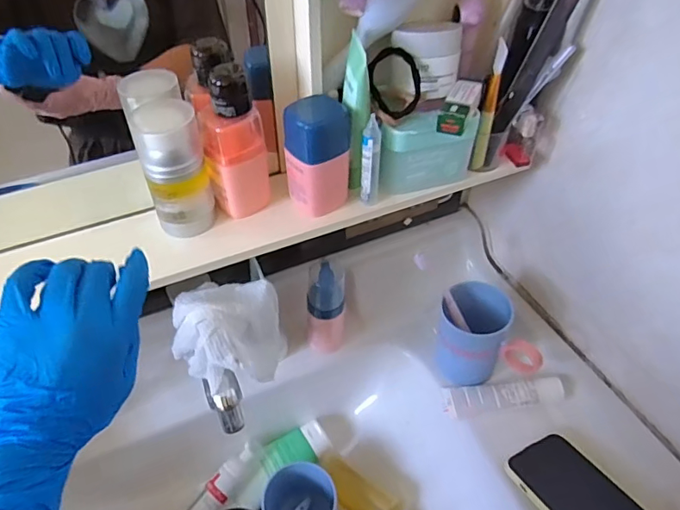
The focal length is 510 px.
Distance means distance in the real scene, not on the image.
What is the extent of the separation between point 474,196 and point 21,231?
58.3cm

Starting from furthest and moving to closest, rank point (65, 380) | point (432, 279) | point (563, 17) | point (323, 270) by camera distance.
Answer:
point (432, 279)
point (323, 270)
point (563, 17)
point (65, 380)

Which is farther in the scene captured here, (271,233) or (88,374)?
(271,233)

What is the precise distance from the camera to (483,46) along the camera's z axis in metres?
0.543

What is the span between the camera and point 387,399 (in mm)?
678

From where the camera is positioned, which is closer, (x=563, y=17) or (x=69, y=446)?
(x=69, y=446)

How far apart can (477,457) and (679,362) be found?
0.228 m

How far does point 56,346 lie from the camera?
0.265 meters

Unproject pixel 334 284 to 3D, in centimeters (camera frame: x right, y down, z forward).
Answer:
(-0.7, 3.4, 59.1)

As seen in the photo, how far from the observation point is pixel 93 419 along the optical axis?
0.286 m

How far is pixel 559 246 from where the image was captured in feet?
2.019

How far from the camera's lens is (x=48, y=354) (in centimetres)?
26.4

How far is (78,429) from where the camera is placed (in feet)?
0.905

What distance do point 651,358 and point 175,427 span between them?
1.769ft

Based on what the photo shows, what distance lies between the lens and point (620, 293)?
56.0cm

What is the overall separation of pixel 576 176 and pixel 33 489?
1.800ft

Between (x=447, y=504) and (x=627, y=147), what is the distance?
0.425m

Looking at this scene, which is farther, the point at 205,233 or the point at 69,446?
the point at 205,233

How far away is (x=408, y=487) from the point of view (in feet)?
2.097

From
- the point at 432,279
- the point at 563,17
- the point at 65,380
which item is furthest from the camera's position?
the point at 432,279

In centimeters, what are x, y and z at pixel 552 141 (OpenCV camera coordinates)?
(22.8, -12.3, 57.2)

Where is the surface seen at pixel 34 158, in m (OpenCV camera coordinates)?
(-1.136, -0.360, 1.799)

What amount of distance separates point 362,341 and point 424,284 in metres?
0.113
